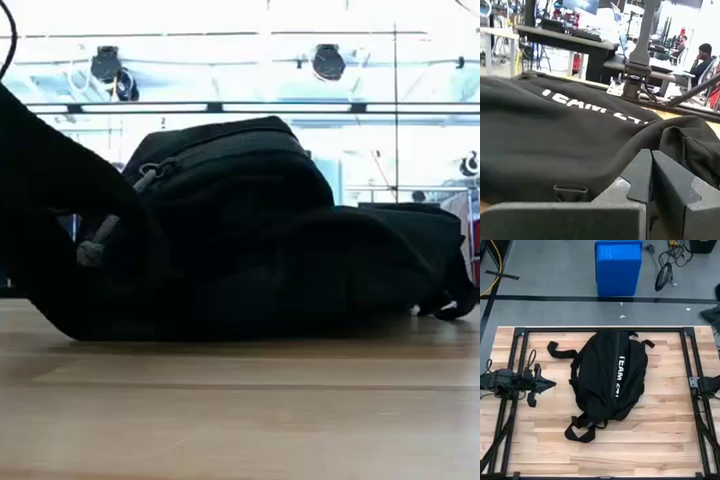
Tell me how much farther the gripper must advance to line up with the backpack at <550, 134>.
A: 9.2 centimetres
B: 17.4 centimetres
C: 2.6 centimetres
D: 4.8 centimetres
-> B
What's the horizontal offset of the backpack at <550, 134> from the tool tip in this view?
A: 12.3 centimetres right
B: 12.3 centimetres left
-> B
